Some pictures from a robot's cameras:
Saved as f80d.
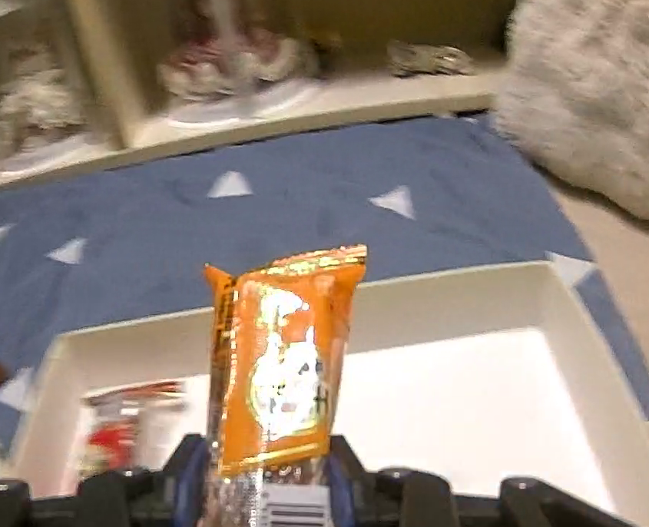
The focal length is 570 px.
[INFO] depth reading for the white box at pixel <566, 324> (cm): 31.8
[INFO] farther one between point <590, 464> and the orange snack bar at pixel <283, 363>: point <590, 464>
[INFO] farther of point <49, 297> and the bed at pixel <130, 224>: bed at pixel <130, 224>
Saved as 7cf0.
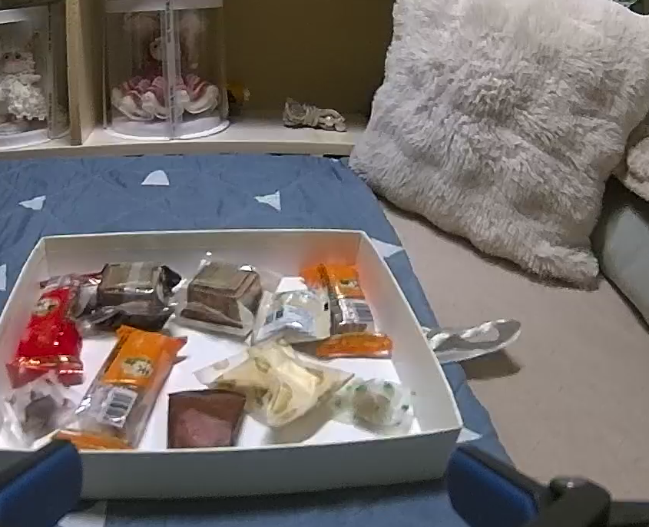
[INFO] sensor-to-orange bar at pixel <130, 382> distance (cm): 37.3
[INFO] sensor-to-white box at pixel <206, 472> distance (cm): 31.5
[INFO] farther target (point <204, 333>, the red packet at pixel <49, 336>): point <204, 333>
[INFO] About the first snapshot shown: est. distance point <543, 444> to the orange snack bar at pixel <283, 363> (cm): 21.0
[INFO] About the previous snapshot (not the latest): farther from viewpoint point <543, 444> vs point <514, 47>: point <514, 47>
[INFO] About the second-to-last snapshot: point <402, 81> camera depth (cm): 66.0
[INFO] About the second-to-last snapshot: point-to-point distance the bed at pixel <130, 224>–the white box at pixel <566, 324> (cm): 37.6
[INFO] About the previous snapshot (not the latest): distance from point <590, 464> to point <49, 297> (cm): 41.2
